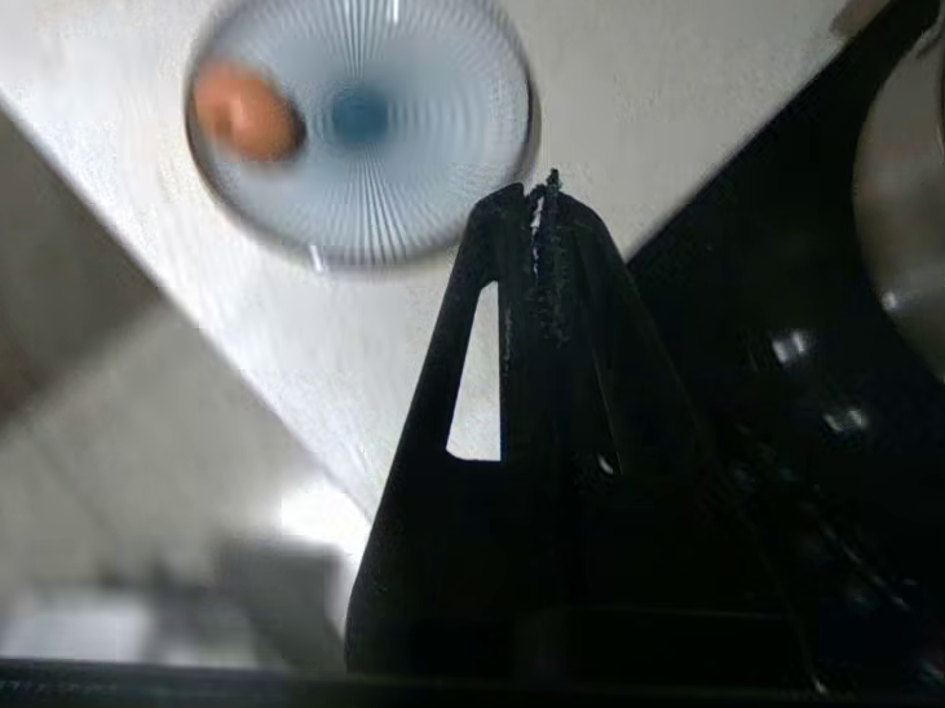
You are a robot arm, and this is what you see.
As far as I can tell, the blue-striped dish is eighteen inches from the camera.
As far as I can tell, the egg is sixteen inches from the camera.
